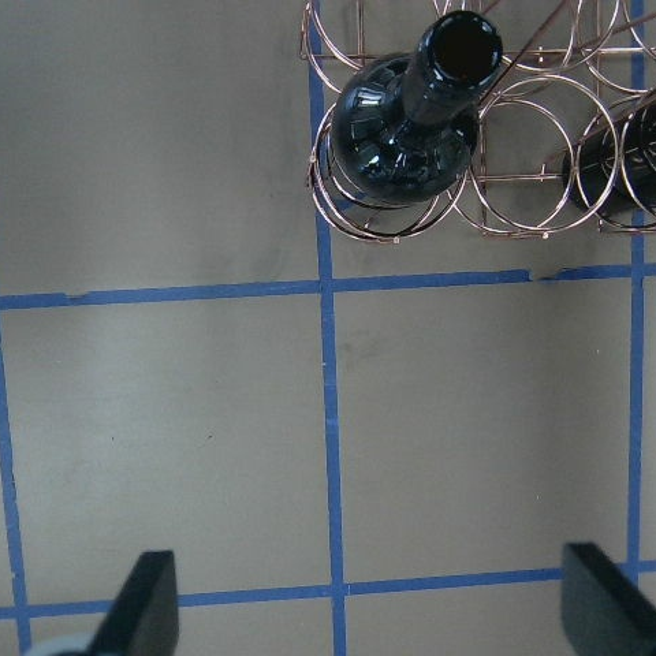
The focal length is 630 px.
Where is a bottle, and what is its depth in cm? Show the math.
Position in the image: (403, 133)
Edges: (389, 55), (464, 171)
Size in pixels = sqrt((464 - 389)**2 + (171 - 55)**2) = 138 px
Real size ~ 6.4 cm
Distance from the camera = focal length * real size / size in pixels = 630 * 6.4 / 138 = 29.2 cm
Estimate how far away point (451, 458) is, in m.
0.489
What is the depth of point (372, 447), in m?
0.485
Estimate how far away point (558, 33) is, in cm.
45.5
